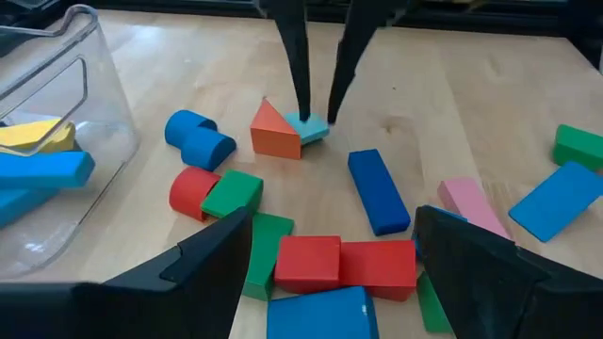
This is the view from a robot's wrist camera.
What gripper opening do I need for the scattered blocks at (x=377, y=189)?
2.7 centimeters
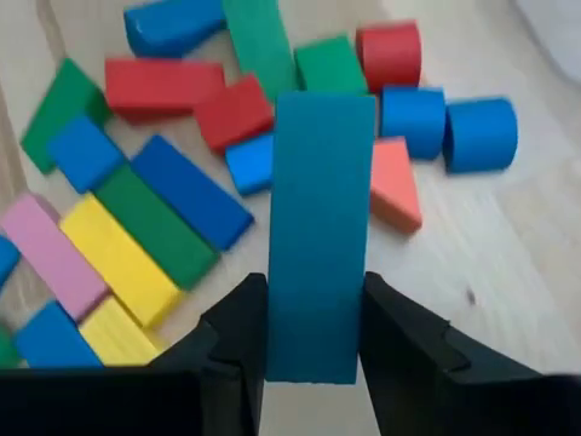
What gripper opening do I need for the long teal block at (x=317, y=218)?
2.4 centimeters
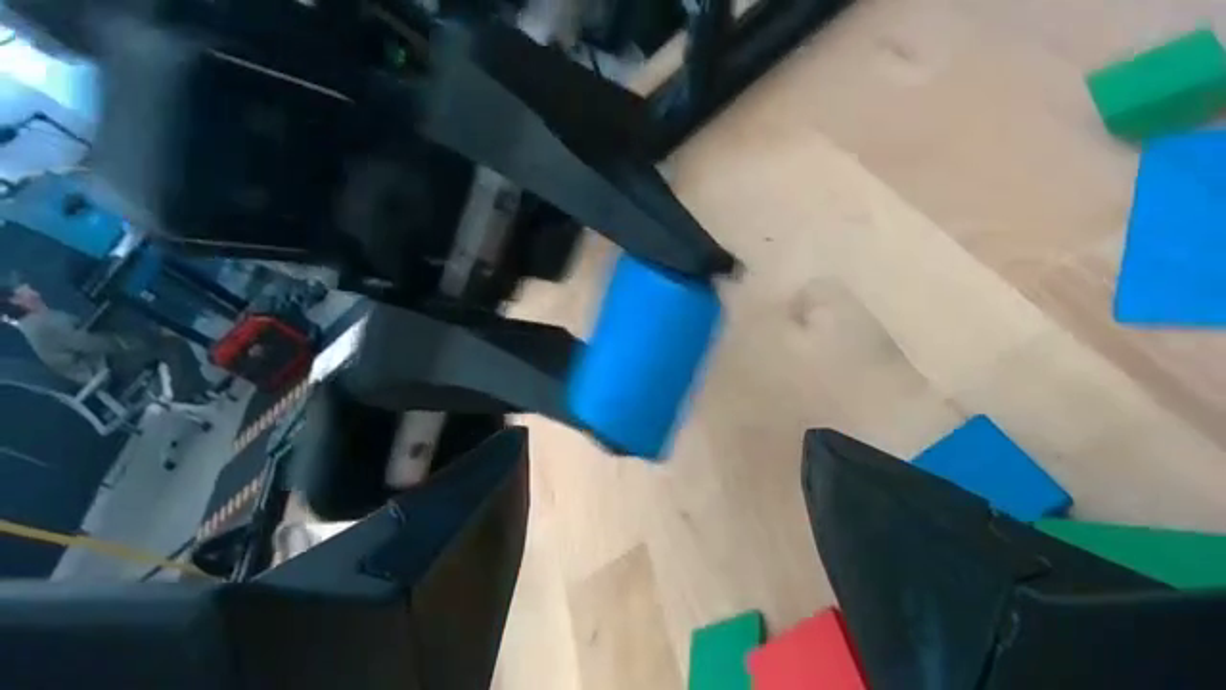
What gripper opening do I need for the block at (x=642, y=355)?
1.9 centimeters
